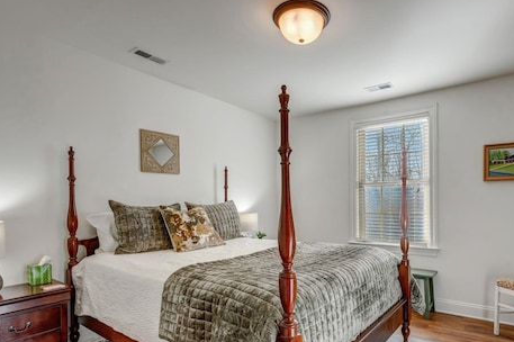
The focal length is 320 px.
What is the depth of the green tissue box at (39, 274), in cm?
230.9
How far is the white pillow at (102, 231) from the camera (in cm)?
266.8
